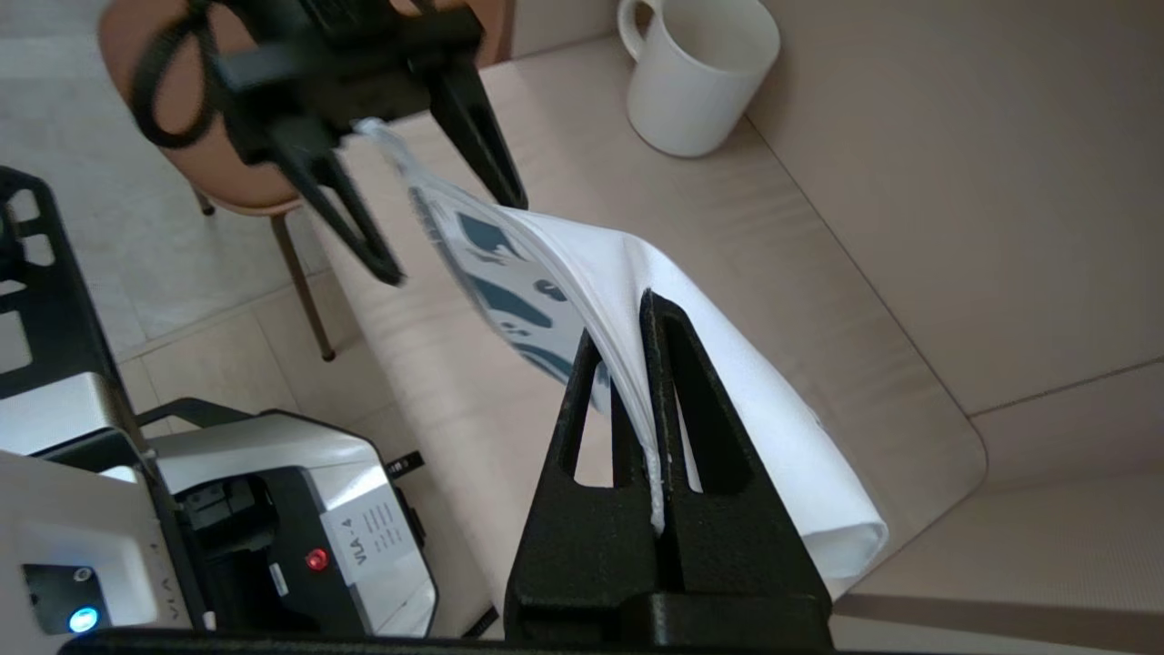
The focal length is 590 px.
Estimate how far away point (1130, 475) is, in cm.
30.3
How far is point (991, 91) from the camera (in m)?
0.340
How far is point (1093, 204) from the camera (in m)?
0.315
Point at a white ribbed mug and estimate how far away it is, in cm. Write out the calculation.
Position in the image: (677, 116)
Edge pixels: (631, 78), (762, 78)
Apparent size = 762 - 631 = 131 px
Physical size ≈ 10.0 cm
Depth = focal length * physical size / apparent size = 590 * 10.0 / 131 = 45.0 cm
